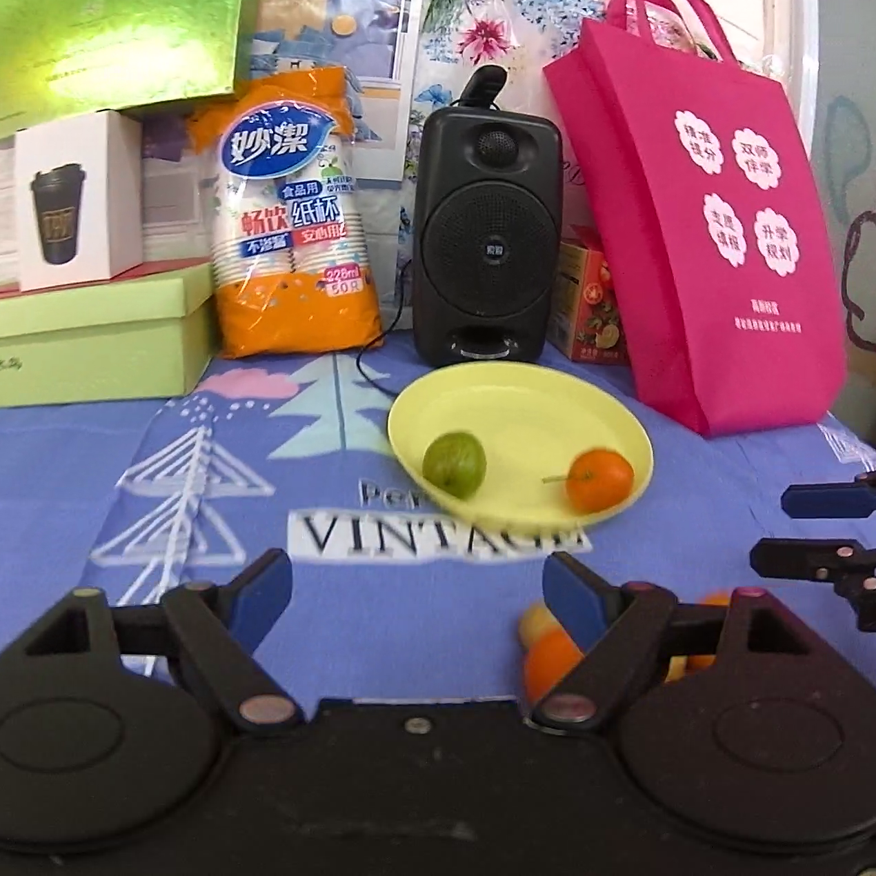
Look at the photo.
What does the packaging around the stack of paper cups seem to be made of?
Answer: Thin, shiny plastic.
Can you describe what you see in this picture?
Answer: Beyond my dark gripper is a table with a blue patterned cloth, holding a yellow plate with a green fruit and an orange one, with a black speaker, a pack of paper cups, some boxes and a pink bag behind it.
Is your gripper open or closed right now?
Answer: It is open.
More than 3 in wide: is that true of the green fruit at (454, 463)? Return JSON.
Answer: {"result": false}
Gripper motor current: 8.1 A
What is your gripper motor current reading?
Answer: My gripper motor current reads 8.1 A.
